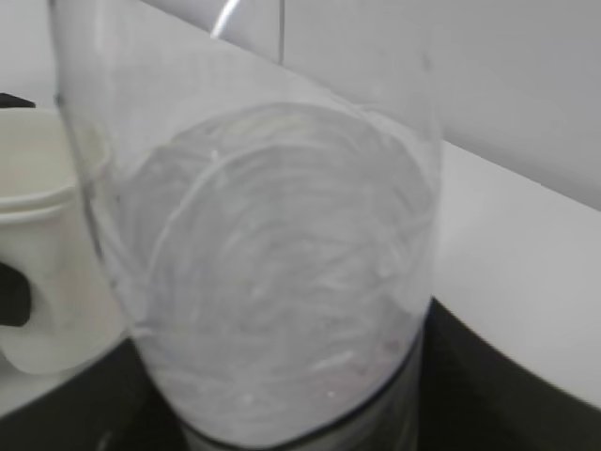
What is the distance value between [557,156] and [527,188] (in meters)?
0.033

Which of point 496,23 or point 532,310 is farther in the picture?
point 496,23

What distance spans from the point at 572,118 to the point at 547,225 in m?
0.081

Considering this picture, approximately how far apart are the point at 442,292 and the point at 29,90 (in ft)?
1.480

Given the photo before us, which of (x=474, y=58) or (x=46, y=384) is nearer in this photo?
(x=46, y=384)

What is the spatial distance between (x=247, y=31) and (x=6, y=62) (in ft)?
0.928

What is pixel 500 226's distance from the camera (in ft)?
1.059

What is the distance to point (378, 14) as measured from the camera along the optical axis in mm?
402

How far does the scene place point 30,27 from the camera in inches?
24.52

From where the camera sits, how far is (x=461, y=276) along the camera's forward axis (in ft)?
0.934

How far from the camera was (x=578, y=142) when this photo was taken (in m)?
0.341

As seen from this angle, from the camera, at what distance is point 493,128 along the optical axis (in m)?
0.380

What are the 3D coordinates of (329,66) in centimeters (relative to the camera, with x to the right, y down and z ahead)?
(2.6, -14.0, 45.4)

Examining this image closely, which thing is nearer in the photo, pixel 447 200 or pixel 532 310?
pixel 532 310

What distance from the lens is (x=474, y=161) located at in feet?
1.274

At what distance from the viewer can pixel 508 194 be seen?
353 mm

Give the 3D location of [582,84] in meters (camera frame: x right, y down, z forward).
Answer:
(0.194, -0.086, 0.322)
